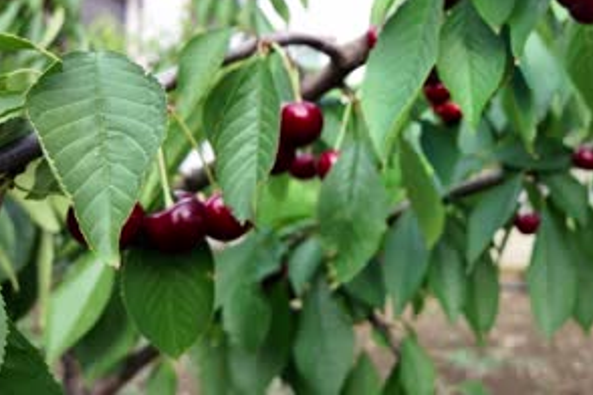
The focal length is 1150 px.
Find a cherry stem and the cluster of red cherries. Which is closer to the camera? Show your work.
Cherry stem: pixel (194, 146), depth ~ 52.4 cm
Cluster of red cherries: pixel (174, 224), depth ~ 46.1 cm
Depths: 46.1 < 52.4
Closer to the camera: cluster of red cherries
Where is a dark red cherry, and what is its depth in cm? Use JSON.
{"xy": [178, 226], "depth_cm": 46.1}
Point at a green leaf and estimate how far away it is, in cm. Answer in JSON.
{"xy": [99, 138], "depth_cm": 36.2}
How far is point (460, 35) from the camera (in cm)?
49.8
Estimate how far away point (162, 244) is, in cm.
46.4
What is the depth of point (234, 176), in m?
0.431
